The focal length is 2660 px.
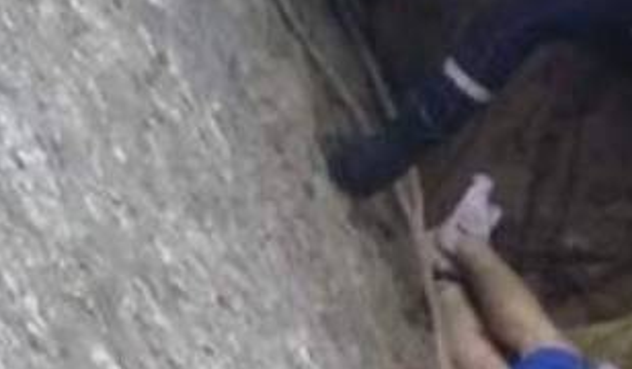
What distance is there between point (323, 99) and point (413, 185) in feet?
1.37

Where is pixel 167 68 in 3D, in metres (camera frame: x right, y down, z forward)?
(-0.38, -0.29, 6.73)

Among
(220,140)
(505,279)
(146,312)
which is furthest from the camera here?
(505,279)

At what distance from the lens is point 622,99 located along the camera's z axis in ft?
29.6

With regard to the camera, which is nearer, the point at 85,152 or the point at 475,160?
the point at 85,152

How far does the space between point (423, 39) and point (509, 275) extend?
3.86ft

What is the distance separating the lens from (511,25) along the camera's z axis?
7566mm

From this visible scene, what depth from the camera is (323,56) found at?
793cm

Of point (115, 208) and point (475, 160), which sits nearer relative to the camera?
point (115, 208)

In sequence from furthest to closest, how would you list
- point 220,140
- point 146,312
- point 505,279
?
point 505,279, point 220,140, point 146,312

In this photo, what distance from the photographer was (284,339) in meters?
6.39

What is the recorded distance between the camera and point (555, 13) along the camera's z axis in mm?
7593

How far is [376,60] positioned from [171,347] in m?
3.08

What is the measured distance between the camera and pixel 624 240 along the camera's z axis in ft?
29.6

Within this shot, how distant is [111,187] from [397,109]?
2.22 meters

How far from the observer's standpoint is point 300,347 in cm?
644

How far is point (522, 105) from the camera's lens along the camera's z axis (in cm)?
913

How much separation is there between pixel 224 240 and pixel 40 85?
752 mm

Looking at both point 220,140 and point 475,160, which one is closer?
point 220,140

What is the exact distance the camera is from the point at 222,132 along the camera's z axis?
687 centimetres

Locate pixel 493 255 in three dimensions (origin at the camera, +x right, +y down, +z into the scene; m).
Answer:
(0.55, 0.22, 8.24)

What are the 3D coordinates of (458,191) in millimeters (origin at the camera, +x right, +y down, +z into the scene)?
(482, 24, 8982)

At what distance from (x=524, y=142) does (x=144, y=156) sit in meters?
3.05
